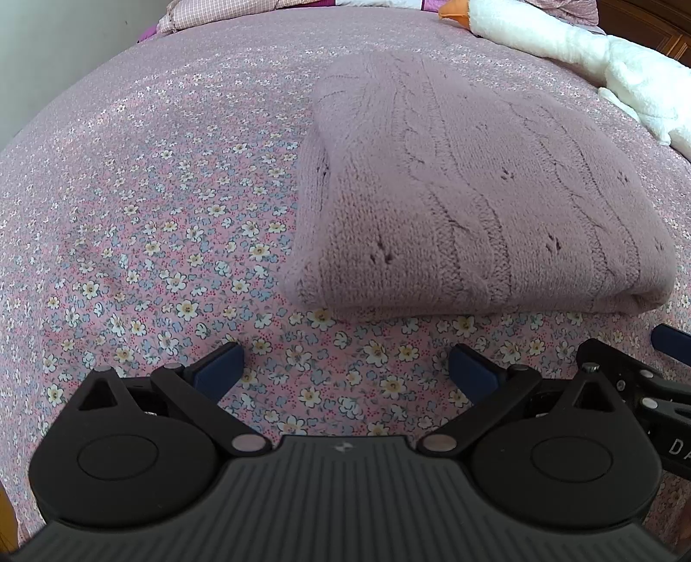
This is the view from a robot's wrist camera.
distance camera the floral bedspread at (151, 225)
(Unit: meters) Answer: Its depth is about 0.186 meters.
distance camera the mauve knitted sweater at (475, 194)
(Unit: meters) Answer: Its depth is about 0.133 meters.
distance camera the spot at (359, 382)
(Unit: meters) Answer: Its depth is about 0.134 meters.
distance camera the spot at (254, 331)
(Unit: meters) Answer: Its depth is about 0.148 meters.
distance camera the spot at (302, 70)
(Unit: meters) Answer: Its depth is about 0.339 meters.
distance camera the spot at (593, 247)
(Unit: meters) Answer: Its depth is about 0.118 meters.
